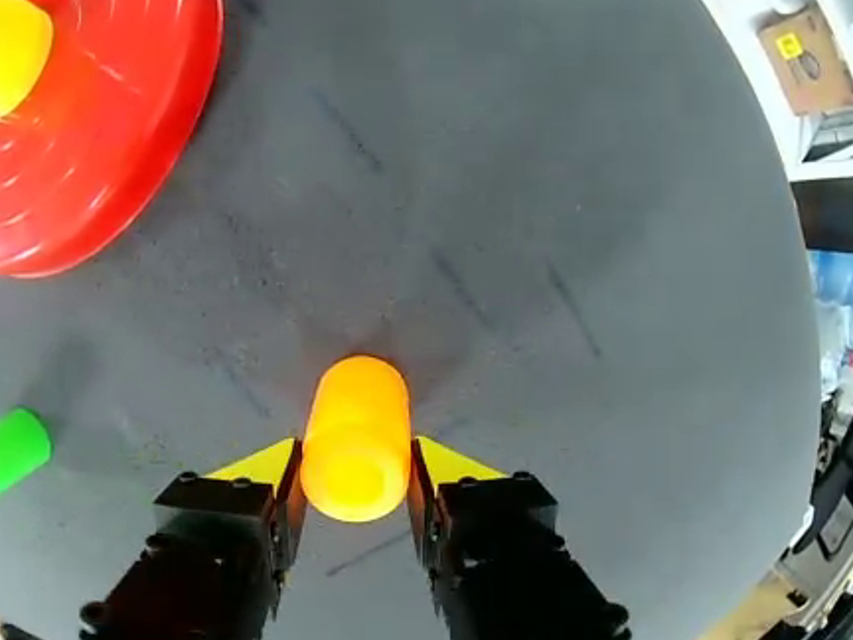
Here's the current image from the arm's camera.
**From where this photo was taken, how far away is the orange cylinder at (358, 443)?**
Approximately 0.091 m.

**Give me the width of the orange cylinder at (358, 443), please.**
Approximately 0.025 m.

